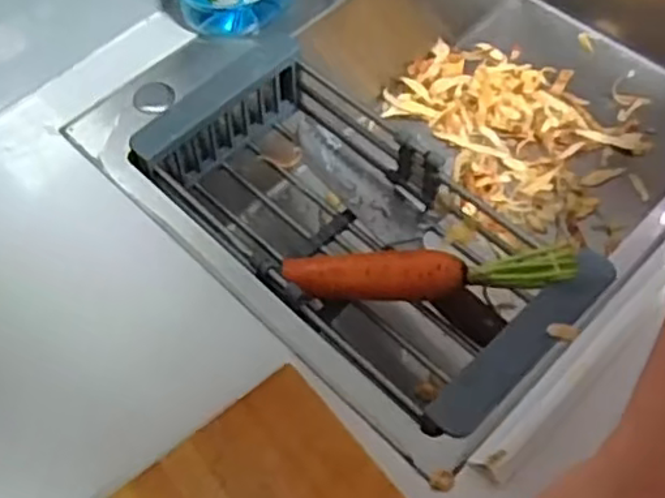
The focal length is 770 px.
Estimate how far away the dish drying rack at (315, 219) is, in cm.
66.9
